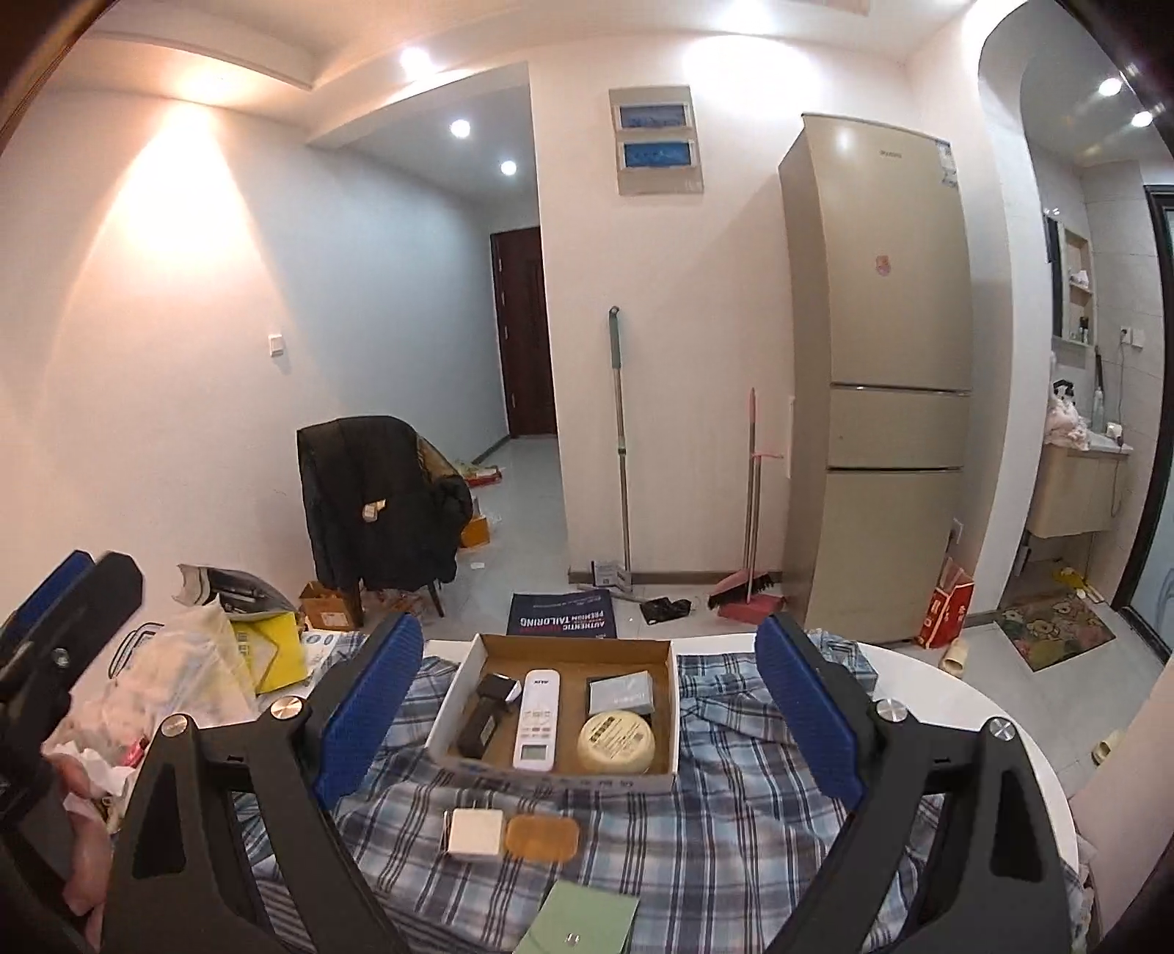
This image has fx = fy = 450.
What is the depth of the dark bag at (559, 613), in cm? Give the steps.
Physical size ≈ 44.1 cm
Edge pixels: (508, 613), (613, 613)
Size in pixels = 613 − 508 = 105 px
Depth = focal length × physical size ÷ size in pixels = 450 × 44.1 ÷ 105 = 189.0 cm
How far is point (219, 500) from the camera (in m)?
1.391
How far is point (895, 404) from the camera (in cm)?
107.3
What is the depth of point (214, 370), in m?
1.321
